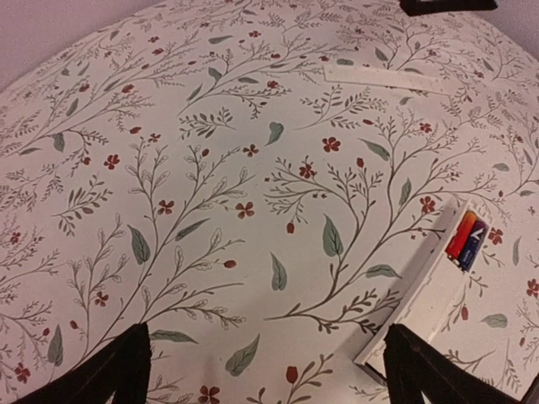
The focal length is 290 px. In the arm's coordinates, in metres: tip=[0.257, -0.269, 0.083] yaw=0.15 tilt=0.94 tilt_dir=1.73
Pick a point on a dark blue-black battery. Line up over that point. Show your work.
Dark blue-black battery: at (476, 237)
Spot straight below the gripper: (269, 341)
Offset right in the picture ≈ 0.149 m
Offset up in the picture ≈ 0.056 m
Picture right, in the arm's axes = (cos(yaw), sin(yaw)) = (cos(0.15), sin(0.15)) = (0.989, 0.149)
Picture up, in the arm's axes = (-sin(yaw), cos(yaw)) = (-0.149, 0.989)
Move = offset right · picture right + offset up · picture up = 0.149 · (0.989, 0.149) + 0.056 · (-0.149, 0.989) = (0.139, 0.078) m
Target = tip + move = (0.257, -0.269) + (0.139, 0.078) = (0.396, -0.191) m
Distance to move = √(0.139² + 0.078²) = 0.159 m
Lined up before moving (within 0.02 m)? 0.159 ≥ 0.02, so no
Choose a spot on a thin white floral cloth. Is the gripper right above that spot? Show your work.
Thin white floral cloth: at (231, 199)
Spot straight below the gripper: (269, 341)
Offset right in the picture ≈ -0.029 m
Offset up in the picture ≈ 0.101 m
Picture right, in the arm's axes = (cos(yaw), sin(yaw)) = (cos(0.15), sin(0.15)) = (0.989, 0.149)
Picture up, in the arm's axes = (-sin(yaw), cos(yaw)) = (-0.149, 0.989)
Move = offset right · picture right + offset up · picture up = -0.029 · (0.989, 0.149) + 0.101 · (-0.149, 0.989) = (-0.044, 0.096) m
Target = tip + move = (0.257, -0.269) + (-0.044, 0.096) = (0.213, -0.173) m
Distance to move = √((-0.044)² + 0.096²) = 0.106 m
Lined up (within 0.02 m)? 0.106 ≥ 0.02, so no
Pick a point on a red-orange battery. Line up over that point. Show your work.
Red-orange battery: at (453, 250)
Spot straight below the gripper: (269, 341)
Offset right in the picture ≈ 0.127 m
Offset up in the picture ≈ 0.049 m
Picture right, in the arm's axes = (cos(yaw), sin(yaw)) = (cos(0.15), sin(0.15)) = (0.989, 0.149)
Picture up, in the arm's axes = (-sin(yaw), cos(yaw)) = (-0.149, 0.989)
Move = offset right · picture right + offset up · picture up = 0.127 · (0.989, 0.149) + 0.049 · (-0.149, 0.989) = (0.118, 0.067) m
Target = tip + move = (0.257, -0.269) + (0.118, 0.067) = (0.375, -0.202) m
Distance to move = √(0.118² + 0.067²) = 0.136 m
Lined up before moving (within 0.02 m)? 0.136 ≥ 0.02, so no
